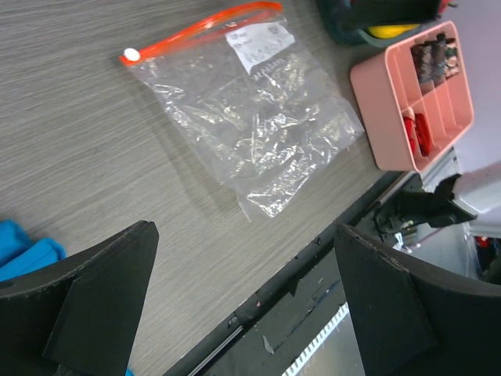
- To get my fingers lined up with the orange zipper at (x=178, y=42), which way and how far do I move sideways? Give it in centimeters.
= left by 8.1
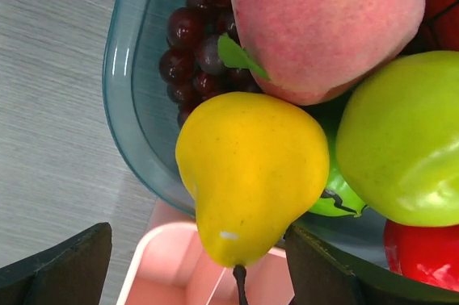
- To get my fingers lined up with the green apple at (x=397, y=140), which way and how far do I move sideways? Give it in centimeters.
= right by 7.6
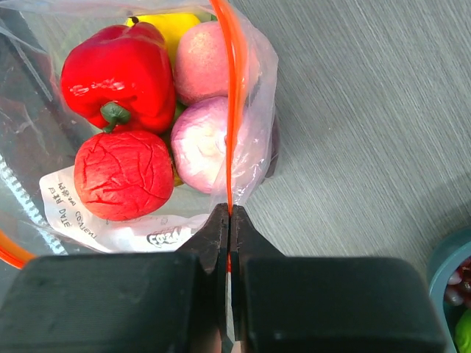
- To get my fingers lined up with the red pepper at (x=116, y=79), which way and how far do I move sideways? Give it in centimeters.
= left by 7.5
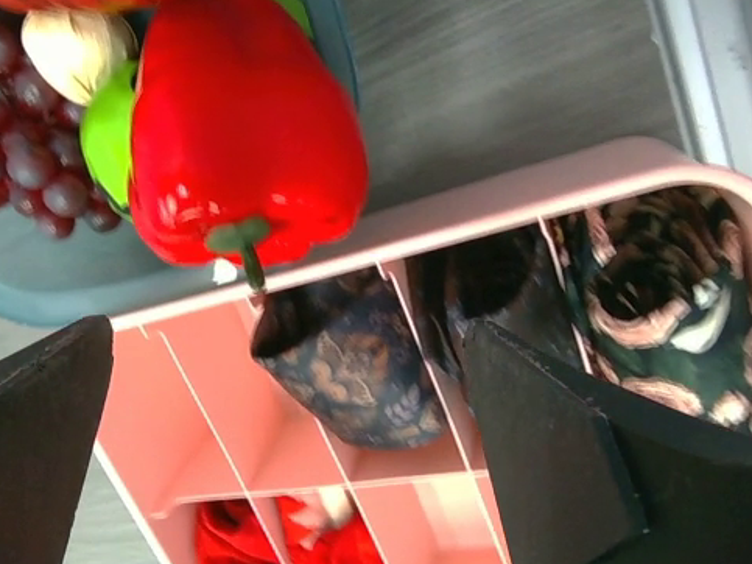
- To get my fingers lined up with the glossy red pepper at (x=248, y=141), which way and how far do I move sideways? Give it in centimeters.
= left by 1.0
